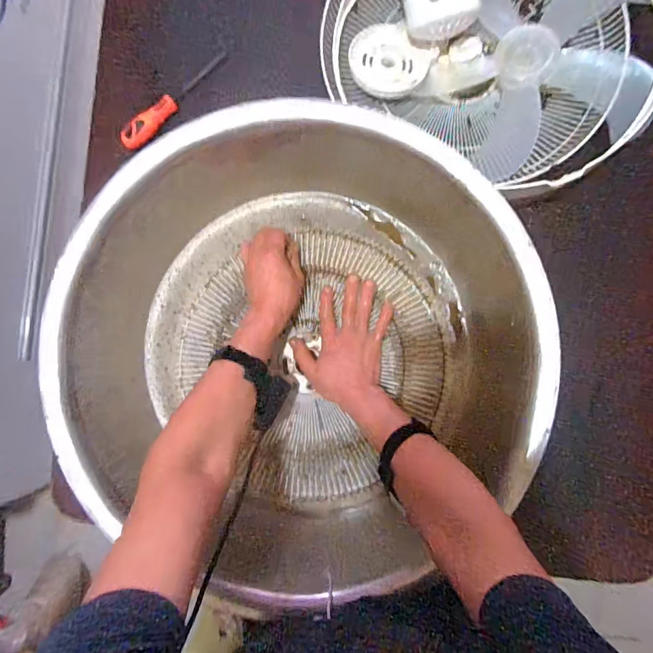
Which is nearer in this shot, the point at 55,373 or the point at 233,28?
the point at 55,373

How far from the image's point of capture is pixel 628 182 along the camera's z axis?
28.10 inches

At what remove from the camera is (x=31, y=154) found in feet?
3.558

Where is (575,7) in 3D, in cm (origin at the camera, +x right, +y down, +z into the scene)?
(37.3, -47.8, 66.2)

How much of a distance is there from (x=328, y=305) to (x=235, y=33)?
506 mm

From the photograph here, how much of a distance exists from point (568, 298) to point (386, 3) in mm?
577

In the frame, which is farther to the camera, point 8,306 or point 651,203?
point 8,306

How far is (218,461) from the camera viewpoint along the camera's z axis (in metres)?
0.451

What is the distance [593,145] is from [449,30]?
0.259m

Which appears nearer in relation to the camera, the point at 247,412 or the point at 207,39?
the point at 247,412

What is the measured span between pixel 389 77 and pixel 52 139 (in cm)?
92.9

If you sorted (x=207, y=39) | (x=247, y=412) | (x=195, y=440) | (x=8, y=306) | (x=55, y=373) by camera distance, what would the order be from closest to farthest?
1. (x=195, y=440)
2. (x=247, y=412)
3. (x=55, y=373)
4. (x=207, y=39)
5. (x=8, y=306)

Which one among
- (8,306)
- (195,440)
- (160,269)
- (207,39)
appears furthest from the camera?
(8,306)

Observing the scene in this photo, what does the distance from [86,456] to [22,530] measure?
1.326 m

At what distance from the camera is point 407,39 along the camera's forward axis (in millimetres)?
684

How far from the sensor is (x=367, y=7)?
0.682 metres

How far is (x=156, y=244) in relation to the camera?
0.639 meters

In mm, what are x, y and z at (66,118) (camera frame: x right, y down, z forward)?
(-689, -552, 1171)

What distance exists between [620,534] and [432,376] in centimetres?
40.7

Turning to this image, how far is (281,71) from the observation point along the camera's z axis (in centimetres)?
79.4

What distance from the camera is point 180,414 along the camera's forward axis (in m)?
0.454

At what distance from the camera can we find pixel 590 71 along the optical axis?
0.662 meters

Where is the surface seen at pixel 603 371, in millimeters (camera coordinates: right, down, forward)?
(467, 75, 746)
